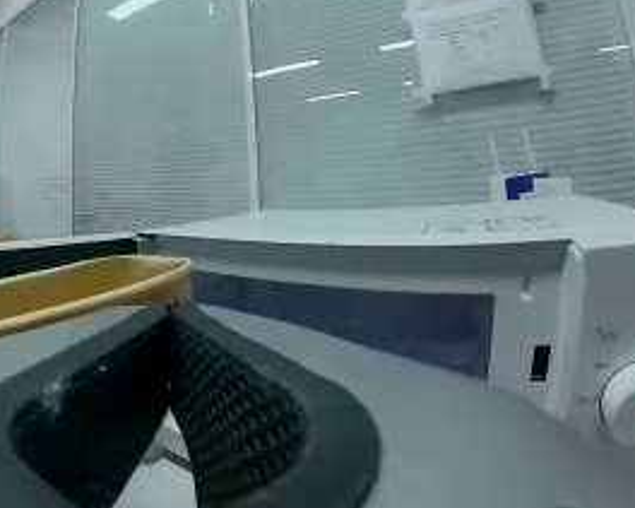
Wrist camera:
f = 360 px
distance from camera to the spot at pixel (179,46) (cm): 111.8
depth offset the spot at pixel (241,201) relative to the spot at pixel (460,150) (cm): 22.6
the spot at pixel (275,237) distance to camera (cm): 28.9
